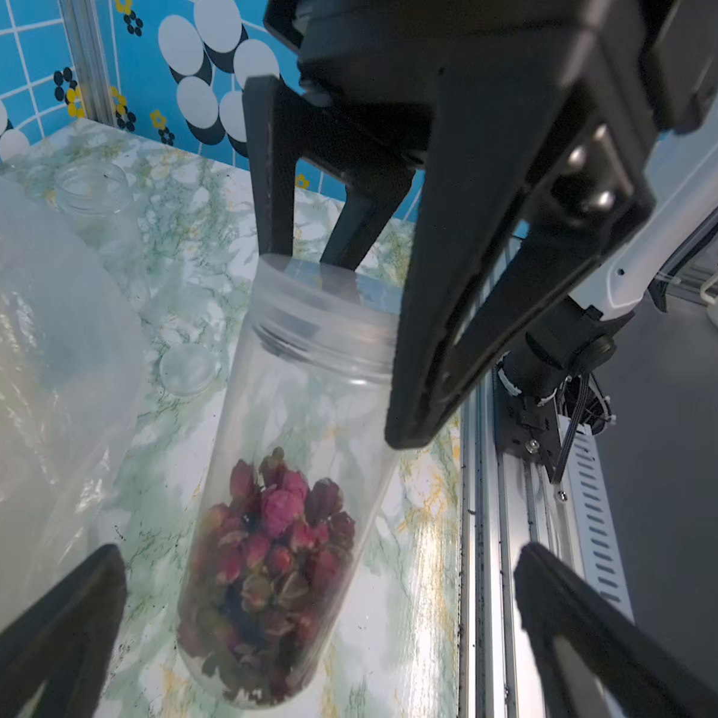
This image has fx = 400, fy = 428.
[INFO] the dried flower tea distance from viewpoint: 0.119 meters
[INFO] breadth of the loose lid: 0.063 meters
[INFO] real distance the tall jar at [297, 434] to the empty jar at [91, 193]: 0.628 meters
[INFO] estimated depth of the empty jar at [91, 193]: 0.596 meters
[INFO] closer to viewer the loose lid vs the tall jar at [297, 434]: the tall jar
